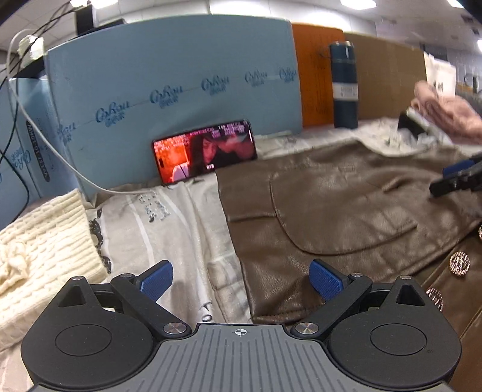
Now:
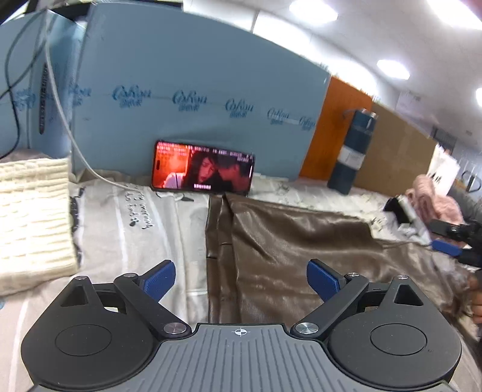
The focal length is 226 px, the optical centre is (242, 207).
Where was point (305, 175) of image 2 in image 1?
[308, 124]
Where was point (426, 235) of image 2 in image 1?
[447, 138]
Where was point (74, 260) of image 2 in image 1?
[102, 266]
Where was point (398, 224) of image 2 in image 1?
[415, 136]
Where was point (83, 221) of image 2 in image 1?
[106, 234]
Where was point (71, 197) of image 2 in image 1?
[91, 221]
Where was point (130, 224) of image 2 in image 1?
[149, 220]
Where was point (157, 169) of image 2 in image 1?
[162, 167]
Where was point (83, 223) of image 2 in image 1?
[106, 236]
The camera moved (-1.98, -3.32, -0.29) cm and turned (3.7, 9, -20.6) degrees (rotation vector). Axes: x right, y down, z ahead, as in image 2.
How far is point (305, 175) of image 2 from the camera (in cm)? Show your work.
In image 1: (308, 124)
Lens distortion: too large to triangulate
Estimated depth: about 56.9 cm
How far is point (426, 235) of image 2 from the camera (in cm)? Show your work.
In image 1: (447, 138)
Lens distortion: too large to triangulate
Estimated depth: about 38.5 cm
